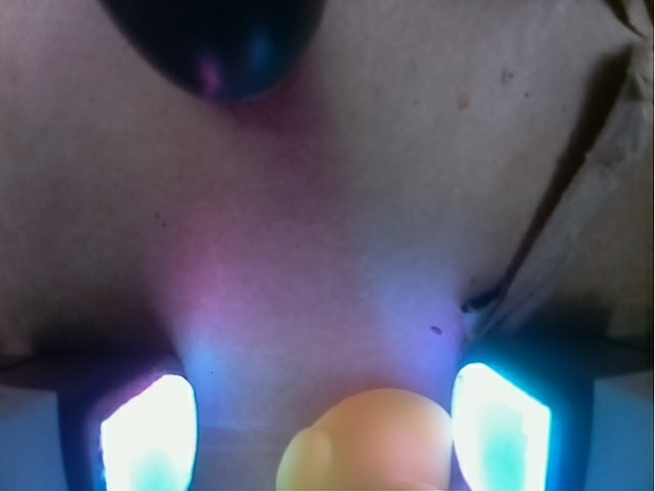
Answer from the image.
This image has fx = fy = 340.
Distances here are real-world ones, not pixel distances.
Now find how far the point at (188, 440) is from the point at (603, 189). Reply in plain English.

About 81 millimetres, straight-line.

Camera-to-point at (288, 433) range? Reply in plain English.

The depth is 65 millimetres.

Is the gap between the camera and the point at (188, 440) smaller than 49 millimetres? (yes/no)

no

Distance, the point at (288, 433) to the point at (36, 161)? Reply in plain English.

Approximately 62 millimetres.

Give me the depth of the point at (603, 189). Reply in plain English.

Close to 44 millimetres.

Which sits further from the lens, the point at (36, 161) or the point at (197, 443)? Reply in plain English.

The point at (197, 443) is further.

